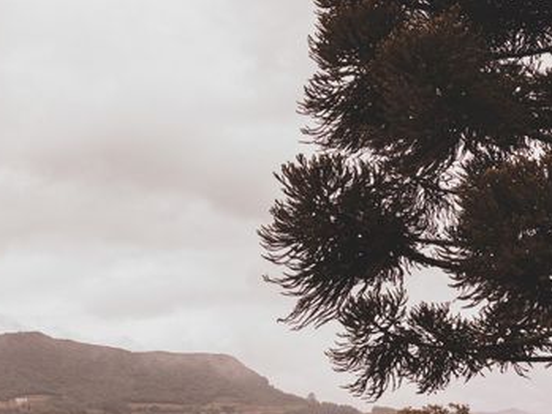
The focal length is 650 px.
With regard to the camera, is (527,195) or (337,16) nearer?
(527,195)

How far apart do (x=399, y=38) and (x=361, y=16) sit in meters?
1.21

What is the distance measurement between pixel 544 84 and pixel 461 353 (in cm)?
240

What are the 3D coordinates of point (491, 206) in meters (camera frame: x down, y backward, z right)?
(0.01, -4.54, 1.42)

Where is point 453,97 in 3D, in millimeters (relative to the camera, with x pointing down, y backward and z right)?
(-872, -5609, 1420)

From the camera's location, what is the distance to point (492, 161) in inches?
248

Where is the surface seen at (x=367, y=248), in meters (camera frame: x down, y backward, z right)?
(0.41, -6.25, 0.85)

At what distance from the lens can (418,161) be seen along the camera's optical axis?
19.7ft

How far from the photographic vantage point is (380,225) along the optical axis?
6.14 metres

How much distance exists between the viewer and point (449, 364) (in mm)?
6361

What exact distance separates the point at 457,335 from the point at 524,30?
11.7 ft

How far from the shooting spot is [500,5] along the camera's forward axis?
7.35 metres

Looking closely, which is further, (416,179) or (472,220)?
(416,179)

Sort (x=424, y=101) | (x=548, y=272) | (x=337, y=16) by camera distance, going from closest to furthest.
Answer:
(x=548, y=272)
(x=424, y=101)
(x=337, y=16)

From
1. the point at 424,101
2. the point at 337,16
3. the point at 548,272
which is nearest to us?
the point at 548,272

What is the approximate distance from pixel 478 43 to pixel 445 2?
1.27 metres

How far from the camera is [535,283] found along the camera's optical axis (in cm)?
456

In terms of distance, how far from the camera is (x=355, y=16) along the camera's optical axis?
670cm

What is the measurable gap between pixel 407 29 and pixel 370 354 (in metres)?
2.99

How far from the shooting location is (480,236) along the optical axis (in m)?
4.59

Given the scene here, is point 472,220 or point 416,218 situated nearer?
point 472,220

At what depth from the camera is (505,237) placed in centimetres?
447

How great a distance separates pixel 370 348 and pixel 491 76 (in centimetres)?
267
